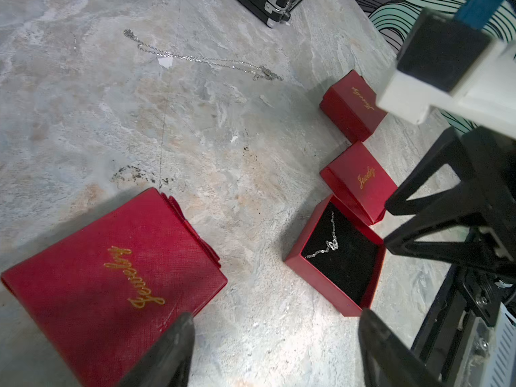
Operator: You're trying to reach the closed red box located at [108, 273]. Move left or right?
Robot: Left, judging by the image.
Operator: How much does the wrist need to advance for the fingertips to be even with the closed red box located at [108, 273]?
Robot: Close to 36 millimeters.
